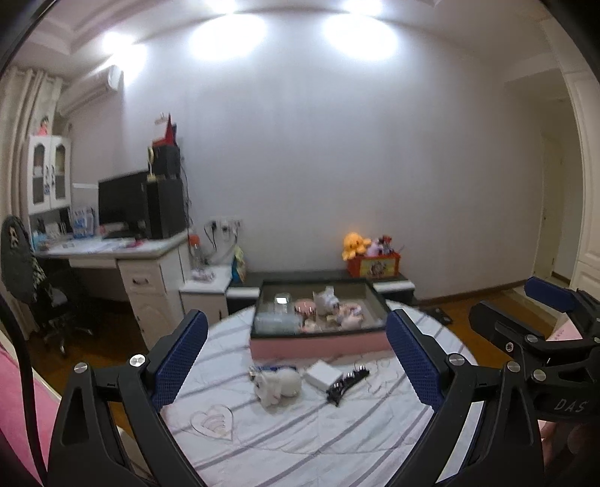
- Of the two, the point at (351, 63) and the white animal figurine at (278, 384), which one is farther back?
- The point at (351, 63).
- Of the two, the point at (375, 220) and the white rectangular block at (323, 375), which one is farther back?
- The point at (375, 220).
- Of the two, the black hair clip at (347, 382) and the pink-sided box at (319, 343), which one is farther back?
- The pink-sided box.
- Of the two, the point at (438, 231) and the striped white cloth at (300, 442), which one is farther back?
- The point at (438, 231).
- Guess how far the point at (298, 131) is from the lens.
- 138cm.
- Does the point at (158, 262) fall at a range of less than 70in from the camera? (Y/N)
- Y.
